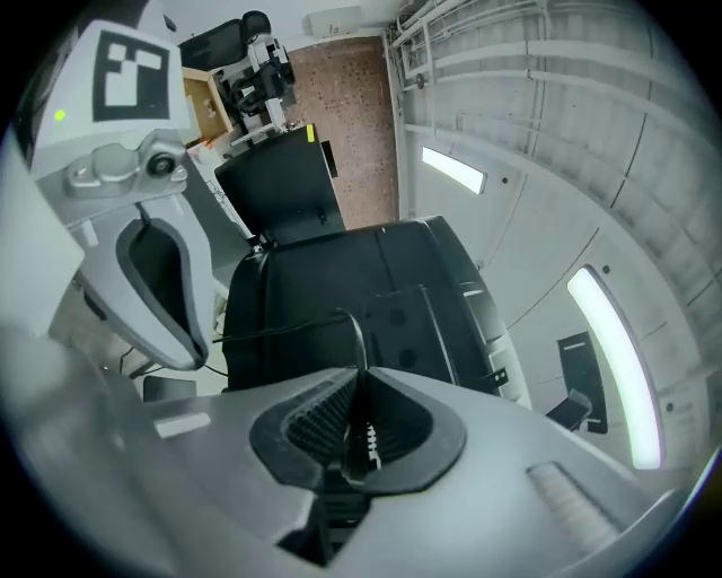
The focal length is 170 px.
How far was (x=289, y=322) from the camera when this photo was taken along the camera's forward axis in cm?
35.9

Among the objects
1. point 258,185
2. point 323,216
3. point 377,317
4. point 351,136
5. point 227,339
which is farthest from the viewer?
point 351,136

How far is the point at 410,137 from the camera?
236.3 centimetres

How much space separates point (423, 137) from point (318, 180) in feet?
9.287

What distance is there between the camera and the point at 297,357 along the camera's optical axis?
12.55 inches

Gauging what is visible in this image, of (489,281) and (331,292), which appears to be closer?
(331,292)

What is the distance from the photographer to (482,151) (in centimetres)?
109.8

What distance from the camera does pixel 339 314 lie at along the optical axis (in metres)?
0.361

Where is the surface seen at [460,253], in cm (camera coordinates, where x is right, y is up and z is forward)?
(27.6, 9.3, 44.4)

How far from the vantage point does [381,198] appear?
10.814 ft

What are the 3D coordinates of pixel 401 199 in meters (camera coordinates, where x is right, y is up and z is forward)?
(0.764, 1.833, 3.310)

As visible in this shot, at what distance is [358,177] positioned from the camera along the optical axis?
2886 millimetres

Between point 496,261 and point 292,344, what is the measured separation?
6.803ft

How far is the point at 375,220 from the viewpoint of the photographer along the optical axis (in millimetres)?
3670

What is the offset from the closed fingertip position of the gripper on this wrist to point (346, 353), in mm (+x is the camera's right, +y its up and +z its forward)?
(-28, -81, 212)

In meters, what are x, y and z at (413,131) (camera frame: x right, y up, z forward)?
(0.813, 2.588, 2.193)

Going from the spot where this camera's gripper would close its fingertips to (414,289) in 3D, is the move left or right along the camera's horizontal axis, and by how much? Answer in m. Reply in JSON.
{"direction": "right", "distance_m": 0.094}

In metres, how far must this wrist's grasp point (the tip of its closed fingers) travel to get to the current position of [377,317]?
0.169

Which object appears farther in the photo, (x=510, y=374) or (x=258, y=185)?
(x=258, y=185)

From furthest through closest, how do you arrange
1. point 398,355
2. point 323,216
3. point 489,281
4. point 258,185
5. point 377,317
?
1. point 489,281
2. point 323,216
3. point 258,185
4. point 377,317
5. point 398,355

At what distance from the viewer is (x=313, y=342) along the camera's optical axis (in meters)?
0.333

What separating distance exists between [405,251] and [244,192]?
56.2cm

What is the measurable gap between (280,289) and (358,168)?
3.198 metres

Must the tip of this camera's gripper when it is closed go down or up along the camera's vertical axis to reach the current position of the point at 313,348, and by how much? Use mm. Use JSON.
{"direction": "down", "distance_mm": 75}

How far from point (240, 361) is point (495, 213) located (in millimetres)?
2162

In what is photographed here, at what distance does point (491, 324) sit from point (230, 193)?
0.868 m
